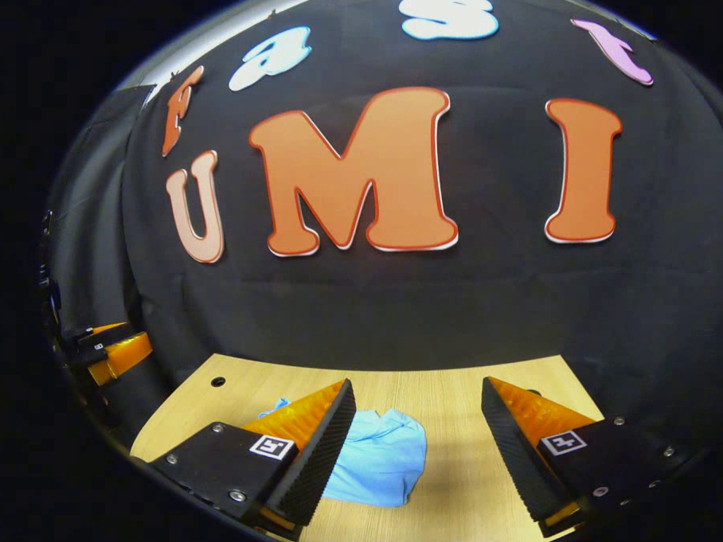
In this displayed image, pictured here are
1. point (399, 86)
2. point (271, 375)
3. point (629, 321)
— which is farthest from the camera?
point (271, 375)

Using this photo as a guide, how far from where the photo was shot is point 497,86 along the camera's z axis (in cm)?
25.9

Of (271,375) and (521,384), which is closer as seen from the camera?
(521,384)

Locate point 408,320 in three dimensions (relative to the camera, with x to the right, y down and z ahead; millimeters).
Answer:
(94, 114, 503)

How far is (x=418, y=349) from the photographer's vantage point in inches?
21.39

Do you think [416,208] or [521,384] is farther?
[521,384]

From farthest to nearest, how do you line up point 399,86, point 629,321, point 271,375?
1. point 271,375
2. point 629,321
3. point 399,86

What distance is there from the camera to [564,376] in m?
0.407

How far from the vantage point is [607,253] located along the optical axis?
1.047ft

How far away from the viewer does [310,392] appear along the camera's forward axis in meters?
0.569

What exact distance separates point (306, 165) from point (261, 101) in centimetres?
20.8

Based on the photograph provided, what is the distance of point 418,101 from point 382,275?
348mm

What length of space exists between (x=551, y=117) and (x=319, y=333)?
26.82 inches

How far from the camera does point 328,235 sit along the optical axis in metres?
0.449

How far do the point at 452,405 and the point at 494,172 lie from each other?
517 millimetres

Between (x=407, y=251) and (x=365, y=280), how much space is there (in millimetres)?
102

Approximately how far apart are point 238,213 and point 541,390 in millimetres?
783

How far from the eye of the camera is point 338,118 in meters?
0.354

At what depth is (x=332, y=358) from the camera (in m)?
0.620

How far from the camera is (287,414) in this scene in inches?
4.04

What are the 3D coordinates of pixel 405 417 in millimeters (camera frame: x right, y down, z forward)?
(74, 339, 437)

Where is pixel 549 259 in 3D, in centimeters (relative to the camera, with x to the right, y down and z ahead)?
(33.1, -2.4, 36.7)

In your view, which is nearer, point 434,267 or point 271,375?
point 434,267
